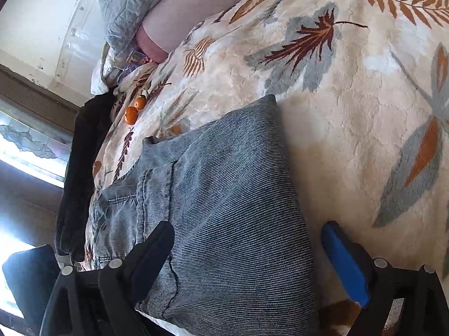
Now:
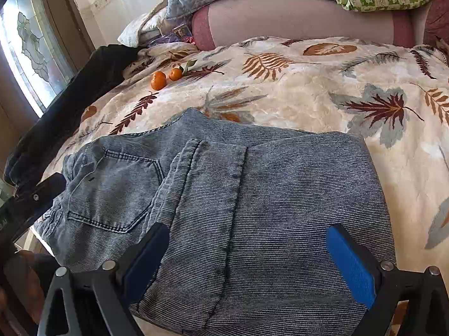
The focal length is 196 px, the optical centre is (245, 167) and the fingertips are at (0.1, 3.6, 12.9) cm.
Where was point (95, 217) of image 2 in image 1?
[113, 254]
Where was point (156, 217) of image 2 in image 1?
[137, 243]
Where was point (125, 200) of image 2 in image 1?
[126, 234]
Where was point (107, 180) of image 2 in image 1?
[113, 224]
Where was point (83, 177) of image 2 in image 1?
[99, 229]
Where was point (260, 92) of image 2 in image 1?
[194, 90]
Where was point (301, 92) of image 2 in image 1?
[219, 73]
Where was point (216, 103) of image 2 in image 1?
[166, 119]
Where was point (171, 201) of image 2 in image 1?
[139, 229]
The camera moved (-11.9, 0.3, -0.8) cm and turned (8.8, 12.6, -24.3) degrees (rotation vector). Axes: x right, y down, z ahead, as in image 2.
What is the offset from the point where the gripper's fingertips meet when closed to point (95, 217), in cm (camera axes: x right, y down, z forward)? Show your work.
Match in image 1: (113, 254)
Lens distortion: too large to triangulate
Estimated depth: about 16.0 cm
Right of the camera: about -16.3 cm
Down from the camera: about 5.4 cm
Offset = (right, down, depth) - fingertips = (-16.3, 5.4, 16.0) - (0.1, 3.6, 12.9) = (-16.4, 1.8, 3.1) cm
Between the fingers? no
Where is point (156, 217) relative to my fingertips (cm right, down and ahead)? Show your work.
Match in image 1: (137, 243)
Lens distortion: too large to triangulate
Estimated depth: about 15.4 cm
Right of the camera: about -7.8 cm
Down from the camera: about 4.4 cm
Offset = (right, down, depth) - fingertips = (-7.8, 4.4, 15.4) - (0.1, 3.6, 12.9) = (-7.9, 0.8, 2.5) cm
Between the fingers? no
